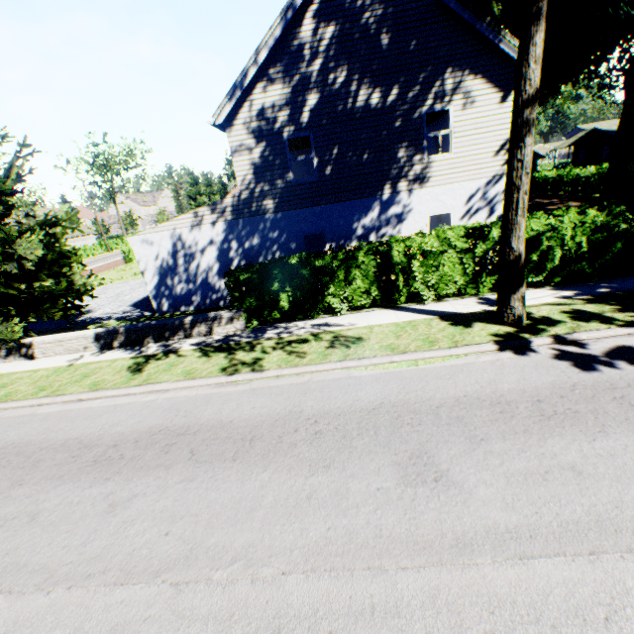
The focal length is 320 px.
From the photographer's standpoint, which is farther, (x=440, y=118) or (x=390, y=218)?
(x=440, y=118)

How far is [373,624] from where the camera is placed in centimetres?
311

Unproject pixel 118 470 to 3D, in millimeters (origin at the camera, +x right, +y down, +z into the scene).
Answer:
(-3534, 2723, 5641)

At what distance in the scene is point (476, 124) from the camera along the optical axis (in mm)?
11281

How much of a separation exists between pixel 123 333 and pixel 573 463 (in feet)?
39.7

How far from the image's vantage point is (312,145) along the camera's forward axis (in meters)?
11.7

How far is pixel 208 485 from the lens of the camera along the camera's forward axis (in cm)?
500

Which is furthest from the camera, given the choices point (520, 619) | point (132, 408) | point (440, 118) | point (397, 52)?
point (440, 118)

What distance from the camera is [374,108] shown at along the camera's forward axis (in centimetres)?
1120

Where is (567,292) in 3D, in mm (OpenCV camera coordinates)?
(7447, -723, 9438)

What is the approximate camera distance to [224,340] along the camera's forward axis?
1018 cm

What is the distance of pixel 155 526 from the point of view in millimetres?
4484

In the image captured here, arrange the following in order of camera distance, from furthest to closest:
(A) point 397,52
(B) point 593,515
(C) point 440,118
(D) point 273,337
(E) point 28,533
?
(C) point 440,118, (A) point 397,52, (D) point 273,337, (E) point 28,533, (B) point 593,515

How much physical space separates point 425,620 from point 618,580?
6.43ft

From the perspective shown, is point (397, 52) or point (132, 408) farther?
point (397, 52)

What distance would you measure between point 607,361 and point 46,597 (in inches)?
384

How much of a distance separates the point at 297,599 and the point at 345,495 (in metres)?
1.33

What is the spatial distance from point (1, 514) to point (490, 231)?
1265 centimetres

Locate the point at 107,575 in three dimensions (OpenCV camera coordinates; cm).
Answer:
(-262, 322, 396)

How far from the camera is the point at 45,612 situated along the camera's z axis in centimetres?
367

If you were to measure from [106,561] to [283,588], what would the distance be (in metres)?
2.46

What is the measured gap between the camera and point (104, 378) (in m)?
8.92
